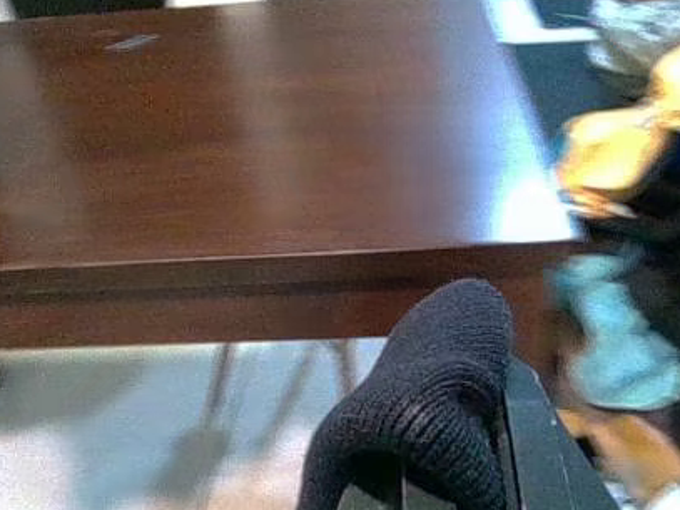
the spot at (278,253) depth estimate - 434 mm
the spot at (507,149)/the spot at (316,487) farther from lens - the spot at (507,149)
camera depth of the spot at (565,239) - 408 mm
sensor-to-spot at (492,315) distance - 100 mm
